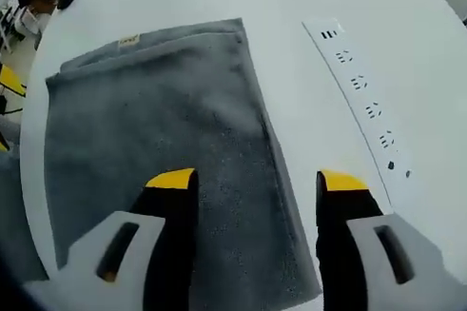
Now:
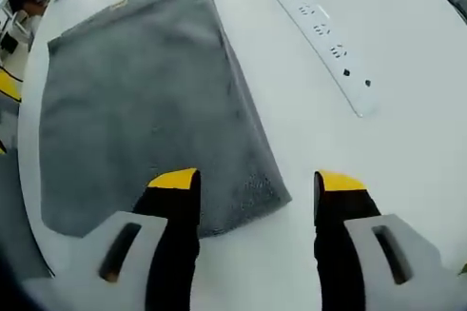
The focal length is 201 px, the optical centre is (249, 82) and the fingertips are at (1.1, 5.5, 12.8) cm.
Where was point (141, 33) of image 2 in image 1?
[156, 96]
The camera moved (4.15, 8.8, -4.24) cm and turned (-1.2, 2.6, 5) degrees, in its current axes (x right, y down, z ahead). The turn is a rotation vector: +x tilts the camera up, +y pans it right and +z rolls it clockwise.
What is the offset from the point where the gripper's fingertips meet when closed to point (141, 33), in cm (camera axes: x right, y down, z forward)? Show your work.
In image 1: (156, 96)
Lens distortion: too large to triangulate
Depth ~ 25.9 cm
Right of the camera ~ -15.9 cm
Down from the camera ~ -7.1 cm
From the fingertips = (right, down, depth) - fingertips = (-15.9, -7.1, 25.9) - (1.1, 5.5, 12.8) = (-17.0, -12.6, 13.1) cm
If I closed now, would that point be between the fingertips? no
